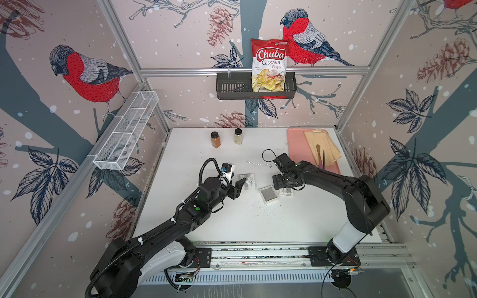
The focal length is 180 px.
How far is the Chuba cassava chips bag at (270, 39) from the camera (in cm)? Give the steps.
Endpoints: (251, 38), (290, 40)
Actual size ≈ 18.4 cm
Size in the image = √((290 - 251)² + (40 - 38)²) = 39 px
Depth = focal length × actual size / size in the image = 180 × 18.4 / 39 = 84.9 cm
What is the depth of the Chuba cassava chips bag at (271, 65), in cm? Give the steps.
Endpoints: (271, 39), (271, 91)
Actual size ≈ 24.0 cm
Size in the image = 91 - 39 = 52 px
Depth = focal length × actual size / size in the image = 180 × 24.0 / 52 = 83.1 cm
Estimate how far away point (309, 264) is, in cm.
73.6
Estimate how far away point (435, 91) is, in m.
0.623
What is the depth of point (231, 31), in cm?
83.6
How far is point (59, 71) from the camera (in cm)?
57.0
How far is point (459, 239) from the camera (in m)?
0.574
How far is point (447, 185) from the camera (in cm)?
59.6
